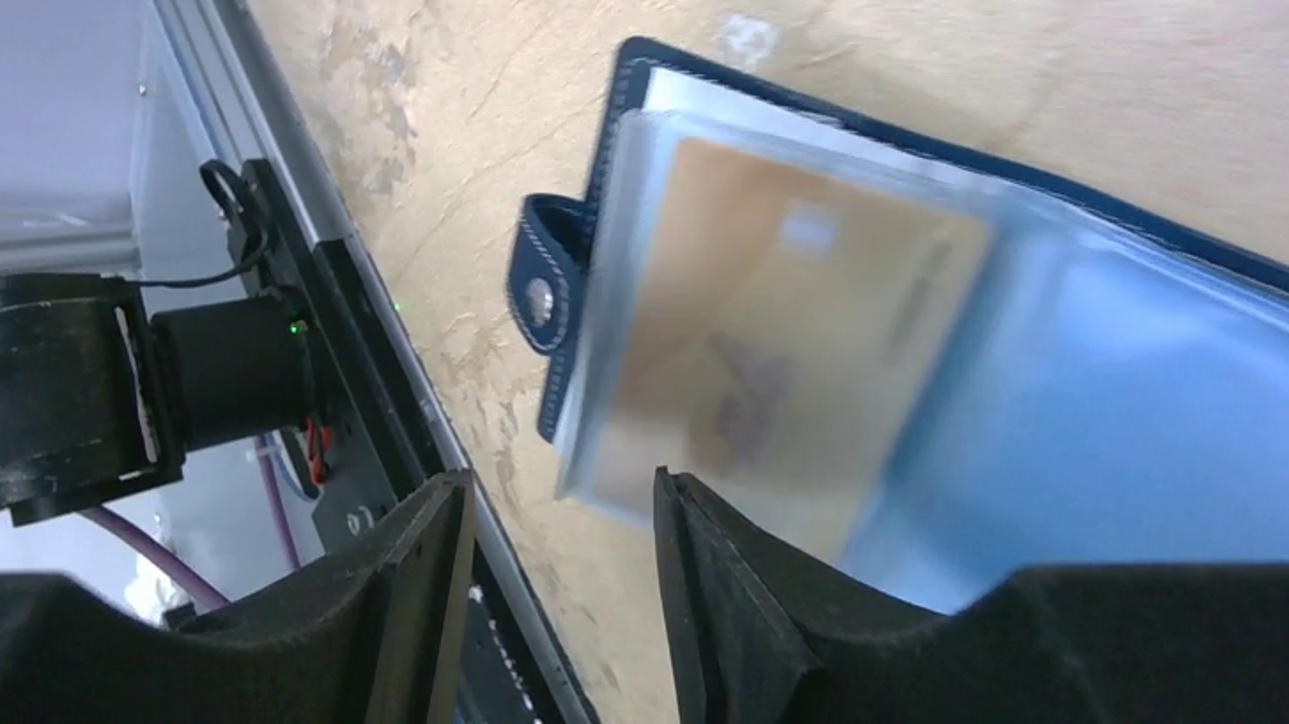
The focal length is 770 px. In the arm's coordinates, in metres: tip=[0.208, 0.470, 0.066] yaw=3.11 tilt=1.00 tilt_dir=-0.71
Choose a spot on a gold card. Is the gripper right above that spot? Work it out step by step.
Gold card: at (808, 271)
Spot straight below the gripper: (745, 433)
Error right in the picture ≈ 0.028 m
Error up in the picture ≈ 0.043 m
Picture right, in the arm's axes = (cos(yaw), sin(yaw)) = (cos(3.11), sin(3.11)) = (-1.000, 0.032)
Picture up, in the arm's axes = (-sin(yaw), cos(yaw)) = (-0.032, -1.000)
Move = error right × picture right + error up × picture up = 0.028 × (-1.000, 0.032) + 0.043 × (-0.032, -1.000) = (-0.029, -0.042) m
Goal = tip + move = (0.208, 0.470) + (-0.029, -0.042) = (0.179, 0.428) m
Distance to move = √((-0.029)² + (-0.042)²) = 0.051 m
Lined up (within 0.02 m)? 0.051 ≥ 0.02, so no
